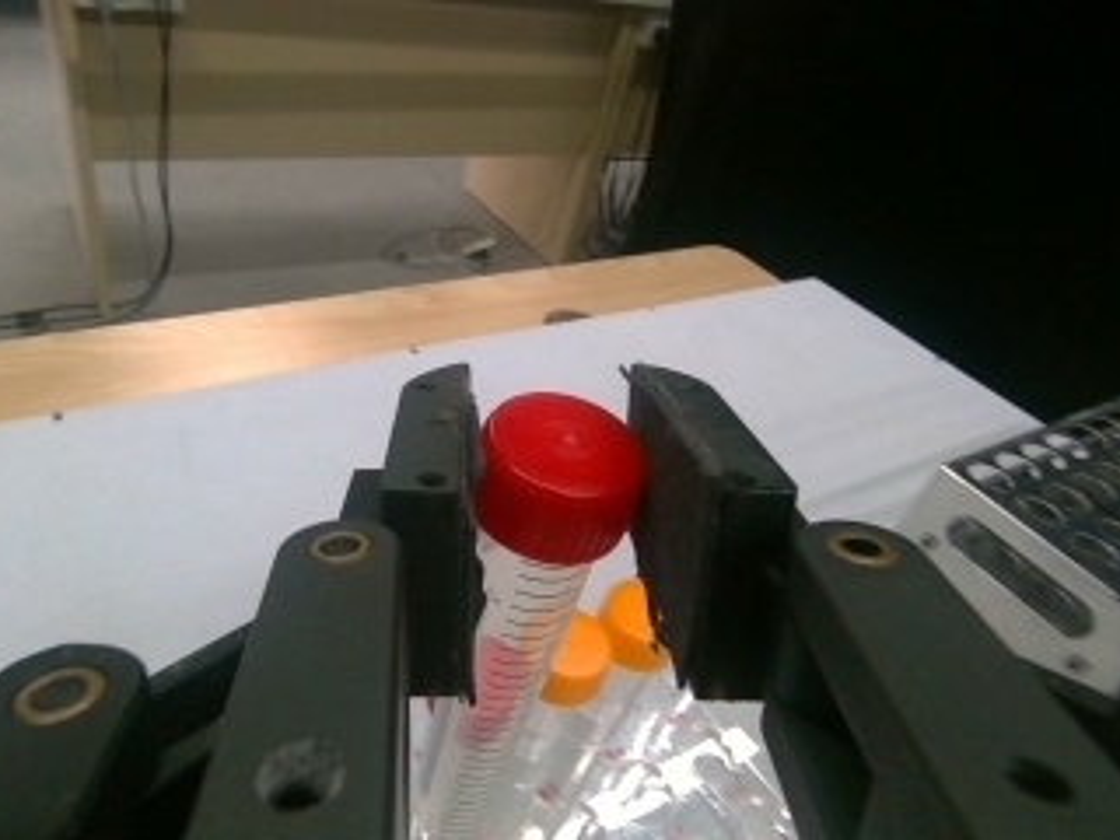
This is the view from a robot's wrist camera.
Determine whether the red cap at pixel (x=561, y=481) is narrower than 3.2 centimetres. yes
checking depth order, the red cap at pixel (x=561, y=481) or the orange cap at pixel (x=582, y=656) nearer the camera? red cap
